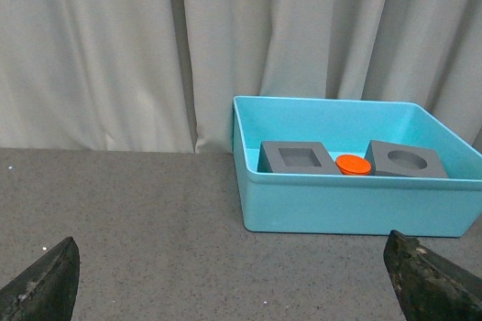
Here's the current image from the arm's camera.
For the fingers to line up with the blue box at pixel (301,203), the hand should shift twelve centimetres to the right.
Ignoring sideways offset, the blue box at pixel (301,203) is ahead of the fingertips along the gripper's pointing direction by thirty centimetres.
